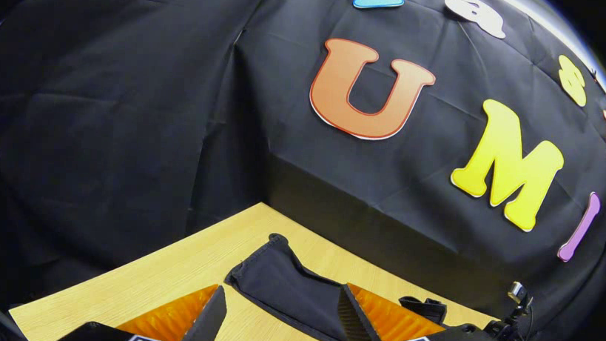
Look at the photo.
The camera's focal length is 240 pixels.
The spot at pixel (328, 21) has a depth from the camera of 59.0 centimeters.
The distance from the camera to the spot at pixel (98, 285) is 19.9 centimeters.
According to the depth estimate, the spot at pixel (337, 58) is 59.0 centimeters from the camera.
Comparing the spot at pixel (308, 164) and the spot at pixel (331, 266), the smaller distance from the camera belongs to the spot at pixel (331, 266).
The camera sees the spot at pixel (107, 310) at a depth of 17.4 centimeters.
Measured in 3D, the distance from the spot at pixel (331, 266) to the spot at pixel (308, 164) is 30.3 centimeters.
